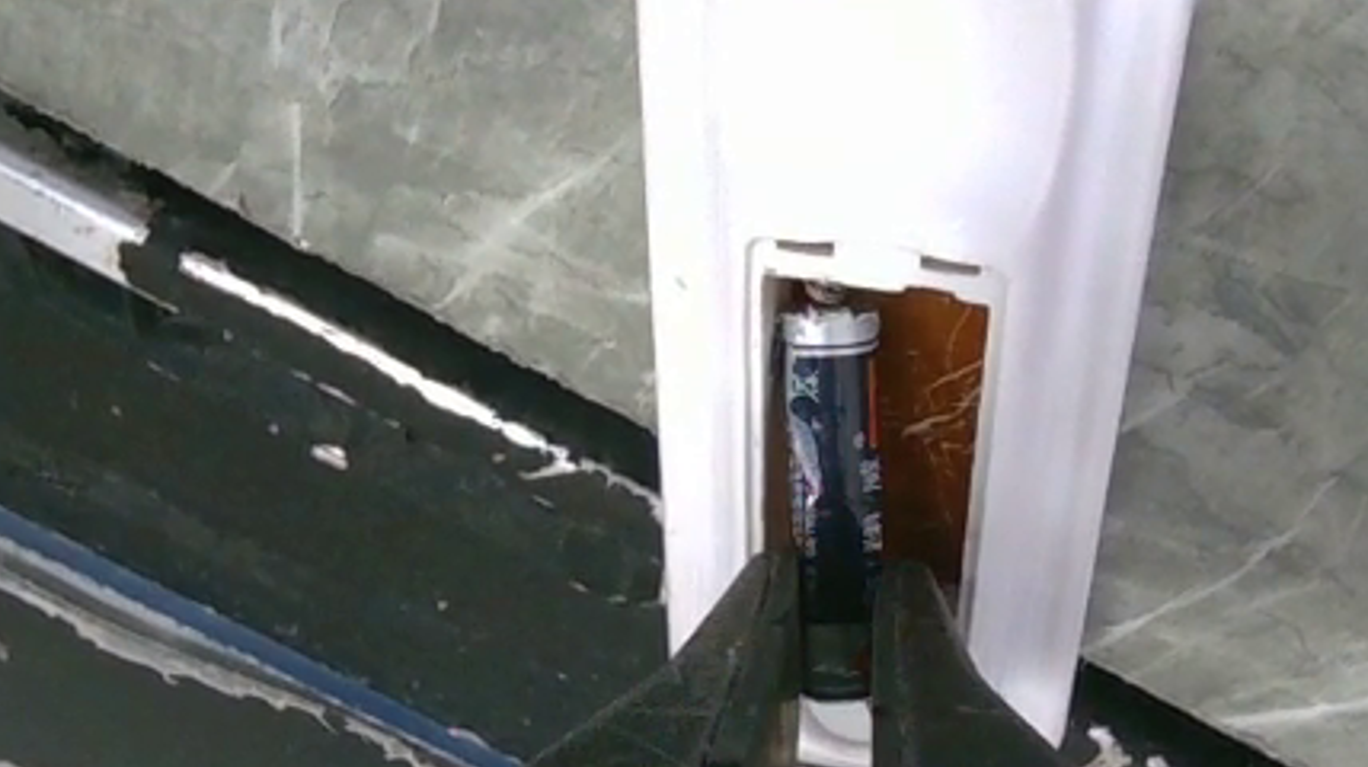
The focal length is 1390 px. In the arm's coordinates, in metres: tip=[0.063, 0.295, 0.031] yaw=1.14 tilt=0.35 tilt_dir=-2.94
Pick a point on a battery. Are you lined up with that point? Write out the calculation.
Battery: pixel (826, 324)
Going straight down, the gripper lands at: (885, 470)
Error right in the picture ~ 0.000 m
Error up in the picture ~ 0.034 m
Picture right, in the arm's axes = (cos(yaw), sin(yaw)) = (cos(1.14), sin(1.14)) = (0.418, 0.909)
Picture up, in the arm's axes = (-sin(yaw), cos(yaw)) = (-0.909, 0.418)
Move = error right * picture right + error up * picture up = 0.000 * (0.418, 0.909) + 0.034 * (-0.909, 0.418) = (-0.031, 0.014) m
Target = tip + move = (0.063, 0.295) + (-0.031, 0.014) = (0.032, 0.309) m
Length of the move = sqrt((-0.031)**2 + 0.014**2) = 0.034 m
Lined up (within 0.02 m)? 0.034 >= 0.02, so no
